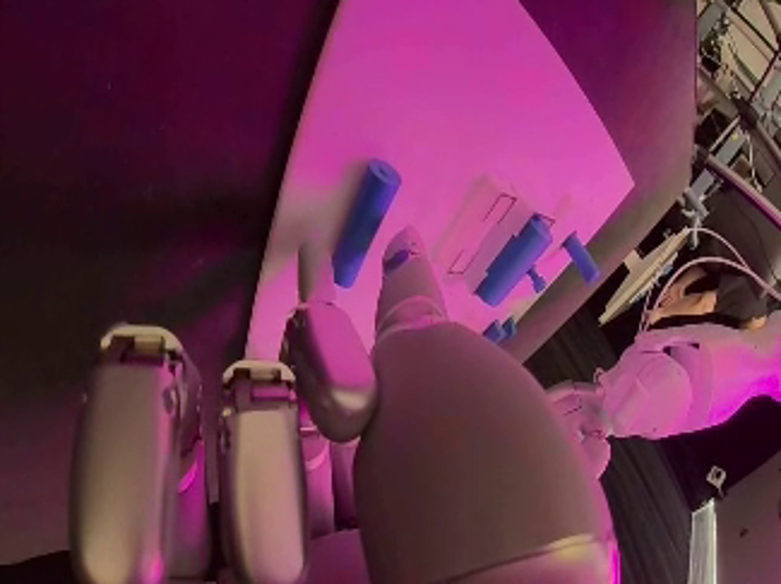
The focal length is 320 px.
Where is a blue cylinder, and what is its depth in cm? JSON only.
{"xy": [517, 255], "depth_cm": 20.0}
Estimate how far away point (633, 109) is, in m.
0.191
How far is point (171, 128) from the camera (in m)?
0.079
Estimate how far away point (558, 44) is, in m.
0.119
